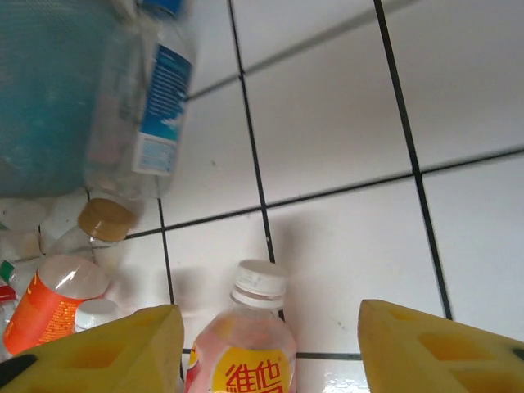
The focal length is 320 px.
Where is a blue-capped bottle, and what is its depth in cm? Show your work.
Position in the image: (148, 65)
Opposite edges: (100, 89), (184, 105)
Size in pixels = √((184 − 100)² + (105 − 89)²) = 86 px
Physical size ≈ 6.2 cm
Depth = focal length × physical size / size in pixels = 320 × 6.2 / 86 = 23.1 cm
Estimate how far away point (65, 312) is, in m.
0.268
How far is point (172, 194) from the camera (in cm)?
27.1
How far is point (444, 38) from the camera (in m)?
0.174
